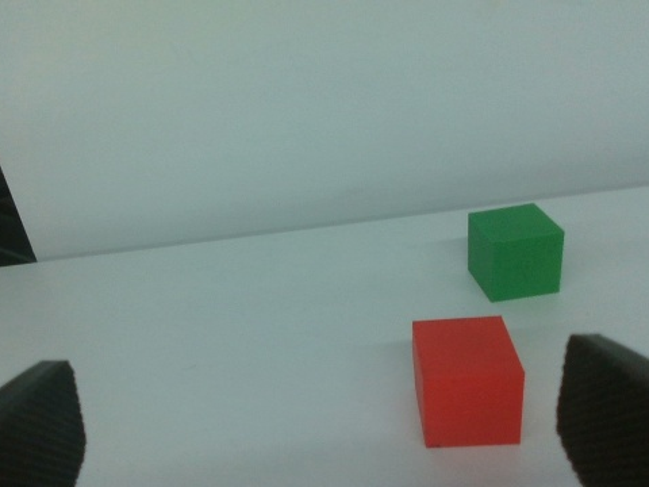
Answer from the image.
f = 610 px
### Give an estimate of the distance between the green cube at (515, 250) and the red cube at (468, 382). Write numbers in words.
Fifteen centimetres.

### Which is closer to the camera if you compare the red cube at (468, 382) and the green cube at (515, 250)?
The red cube.

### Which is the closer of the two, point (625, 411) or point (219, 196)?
Point (625, 411).

